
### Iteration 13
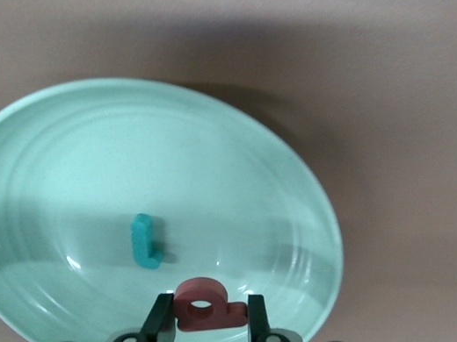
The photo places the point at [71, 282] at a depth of 20.6 centimeters.
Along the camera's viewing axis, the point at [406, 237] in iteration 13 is 19.0 centimeters out.

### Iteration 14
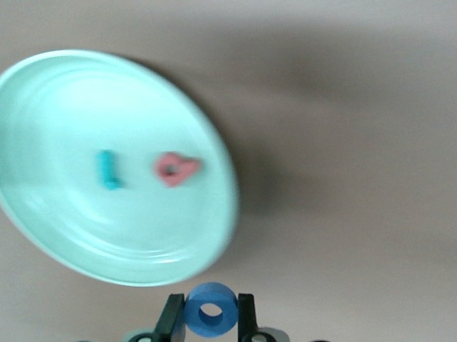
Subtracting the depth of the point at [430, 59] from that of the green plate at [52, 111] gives 5.2 centimeters.
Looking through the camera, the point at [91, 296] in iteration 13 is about 21.1 centimeters away.
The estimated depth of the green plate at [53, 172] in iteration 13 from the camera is 17.5 centimeters.
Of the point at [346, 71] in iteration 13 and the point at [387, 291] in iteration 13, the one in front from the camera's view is the point at [346, 71] in iteration 13.
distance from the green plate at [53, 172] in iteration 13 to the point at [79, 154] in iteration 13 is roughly 1.9 centimeters
